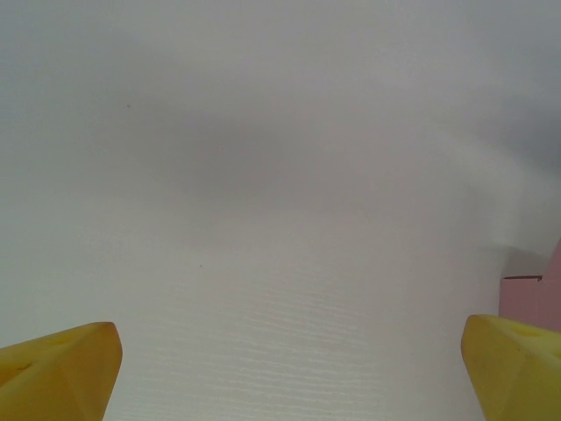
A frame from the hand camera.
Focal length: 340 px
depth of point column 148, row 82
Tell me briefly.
Estimated at 0.259 m.
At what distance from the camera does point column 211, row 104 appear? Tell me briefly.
0.265 m from the camera.
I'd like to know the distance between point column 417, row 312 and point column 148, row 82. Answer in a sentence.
My estimate is 0.269 m.
